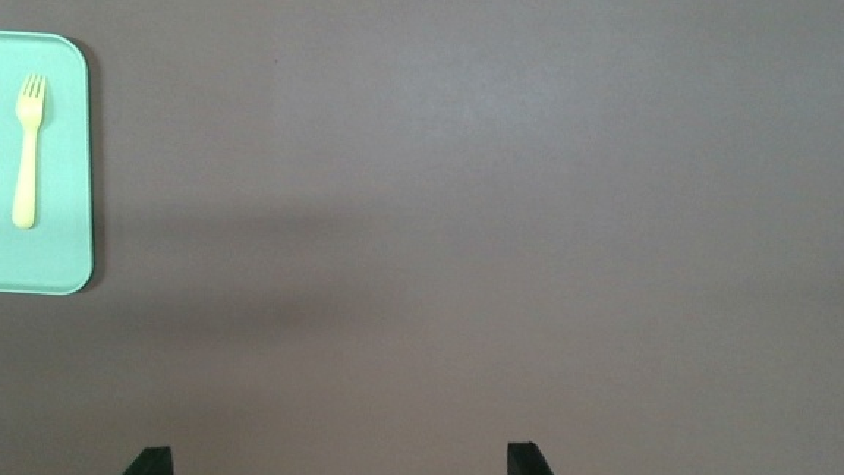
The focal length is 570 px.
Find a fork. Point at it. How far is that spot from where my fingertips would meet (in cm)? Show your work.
Where the fingertips would meet: pixel (341, 452), depth ~ 16.4 cm
Fork: pixel (31, 97), depth ~ 56.2 cm
Ahead = object depth - fingertip depth = 56.2 - 16.4 = 39.8 cm
Right of the fingertips ~ -33.7 cm
Down from the fingertips ~ -20.8 cm
Total distance = sqrt(ahead**2 + right**2 + down**2) = sqrt(39.8**2 + (-33.7)**2 + (-20.8)**2) = 56.1 cm
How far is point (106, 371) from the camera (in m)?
0.623
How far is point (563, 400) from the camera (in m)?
0.628
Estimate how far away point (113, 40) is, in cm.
56.3
